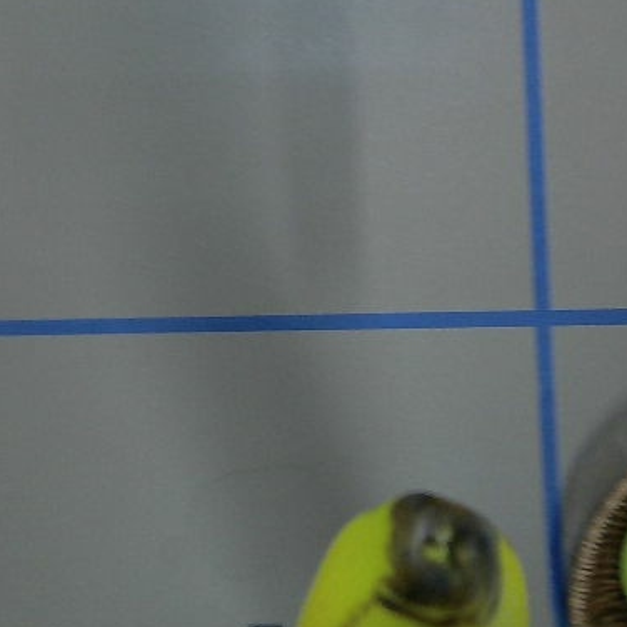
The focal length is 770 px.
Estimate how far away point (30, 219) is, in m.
0.517
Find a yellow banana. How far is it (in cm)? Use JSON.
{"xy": [417, 574], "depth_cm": 17.4}
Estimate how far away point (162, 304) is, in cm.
50.3
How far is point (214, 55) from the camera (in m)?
0.497
